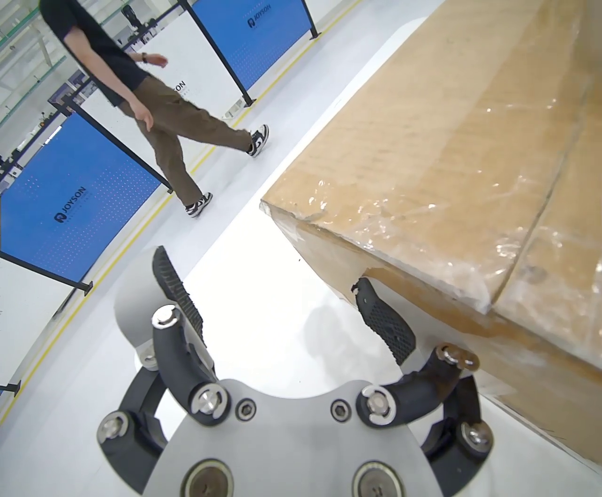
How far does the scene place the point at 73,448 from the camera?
1.242 m

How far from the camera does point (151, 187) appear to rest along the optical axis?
2.397 metres

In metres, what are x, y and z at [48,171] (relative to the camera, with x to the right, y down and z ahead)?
(-2.126, -0.723, 1.792)

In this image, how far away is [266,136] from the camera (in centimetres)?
205.1

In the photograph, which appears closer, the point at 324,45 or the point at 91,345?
the point at 91,345

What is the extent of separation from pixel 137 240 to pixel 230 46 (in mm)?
2336

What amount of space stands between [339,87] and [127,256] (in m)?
2.578

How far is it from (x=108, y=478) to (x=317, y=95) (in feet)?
10.149

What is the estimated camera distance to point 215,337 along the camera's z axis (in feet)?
1.045

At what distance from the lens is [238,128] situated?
2.489m

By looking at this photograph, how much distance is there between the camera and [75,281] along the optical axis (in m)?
2.233

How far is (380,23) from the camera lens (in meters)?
2.326

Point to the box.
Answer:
(447, 155)

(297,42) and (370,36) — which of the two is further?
(297,42)

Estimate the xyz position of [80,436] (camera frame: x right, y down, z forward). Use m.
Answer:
(-1.350, 1.151, 1.270)

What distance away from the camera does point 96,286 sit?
2213mm

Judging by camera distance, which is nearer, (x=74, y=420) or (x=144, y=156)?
(x=74, y=420)

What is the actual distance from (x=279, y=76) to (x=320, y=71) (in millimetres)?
752
